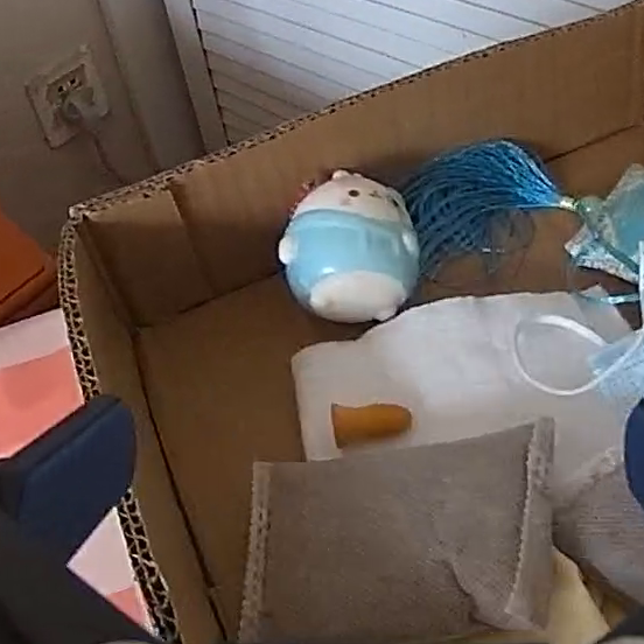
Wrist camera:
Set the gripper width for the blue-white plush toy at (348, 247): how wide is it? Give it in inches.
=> 1.8 in.
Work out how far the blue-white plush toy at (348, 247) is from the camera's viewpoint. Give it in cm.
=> 27.8 cm.
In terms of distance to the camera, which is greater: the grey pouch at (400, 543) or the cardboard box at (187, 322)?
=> The cardboard box.
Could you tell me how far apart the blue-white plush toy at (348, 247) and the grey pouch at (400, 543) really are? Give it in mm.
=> 100 mm.
